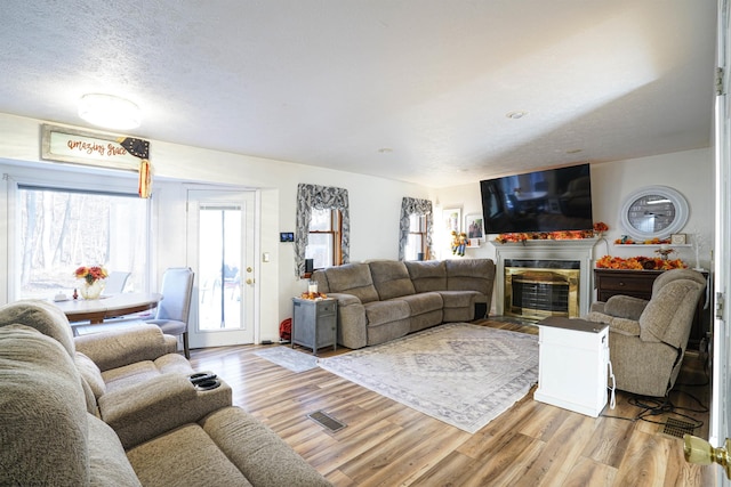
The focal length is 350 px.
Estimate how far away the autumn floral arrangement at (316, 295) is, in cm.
461.3
